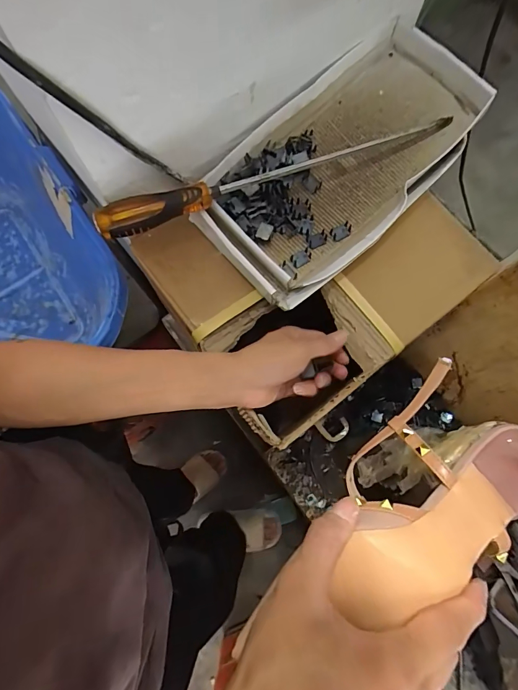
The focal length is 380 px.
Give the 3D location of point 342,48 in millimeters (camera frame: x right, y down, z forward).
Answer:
(91, -320, 405)

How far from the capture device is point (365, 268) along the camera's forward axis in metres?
0.42

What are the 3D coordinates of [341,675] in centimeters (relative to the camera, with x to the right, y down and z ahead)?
(3.9, 15.4, 17.5)

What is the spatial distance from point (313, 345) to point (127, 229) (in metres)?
0.21

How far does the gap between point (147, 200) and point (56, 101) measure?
11.3 cm

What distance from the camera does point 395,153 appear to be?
0.43 meters

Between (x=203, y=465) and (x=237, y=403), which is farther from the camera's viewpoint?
(x=203, y=465)

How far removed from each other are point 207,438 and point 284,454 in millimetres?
629

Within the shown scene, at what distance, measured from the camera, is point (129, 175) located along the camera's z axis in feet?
1.15

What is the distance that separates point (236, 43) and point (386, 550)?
400mm

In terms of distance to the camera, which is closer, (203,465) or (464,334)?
(464,334)

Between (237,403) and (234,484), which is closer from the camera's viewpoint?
(237,403)

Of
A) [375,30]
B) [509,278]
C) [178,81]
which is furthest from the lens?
[375,30]

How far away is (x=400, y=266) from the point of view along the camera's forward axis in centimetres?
41.5

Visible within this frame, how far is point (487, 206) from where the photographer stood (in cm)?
163.9

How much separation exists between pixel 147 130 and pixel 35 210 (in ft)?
1.36

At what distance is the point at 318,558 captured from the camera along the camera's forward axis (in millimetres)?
207

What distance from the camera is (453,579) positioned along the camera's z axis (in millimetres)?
216

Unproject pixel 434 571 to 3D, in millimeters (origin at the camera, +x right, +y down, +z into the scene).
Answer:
(101, 130, 216)

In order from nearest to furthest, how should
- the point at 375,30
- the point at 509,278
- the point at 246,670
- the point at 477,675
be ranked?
the point at 246,670 → the point at 509,278 → the point at 375,30 → the point at 477,675

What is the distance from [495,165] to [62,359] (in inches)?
73.19

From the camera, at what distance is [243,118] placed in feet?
1.29

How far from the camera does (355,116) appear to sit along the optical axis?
1.444 feet
